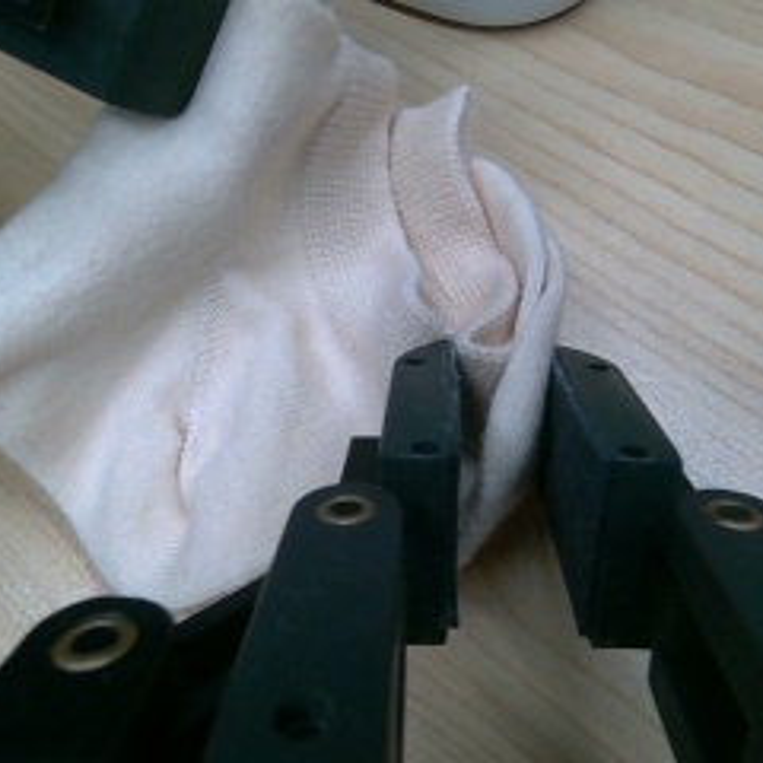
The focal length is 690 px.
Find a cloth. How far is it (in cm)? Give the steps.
Location: (274, 236)
Edge pixels: (83, 544), (469, 147)
Size in pixels = √((469 − 83)² + (544 − 147)²) = 554 px
Actual size ≈ 8.4 cm
Depth = focal length × actual size / size in pixels = 690 × 8.4 / 554 = 10.5 cm
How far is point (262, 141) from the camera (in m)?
0.093
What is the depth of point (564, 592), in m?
0.105
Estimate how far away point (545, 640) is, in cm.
10.2
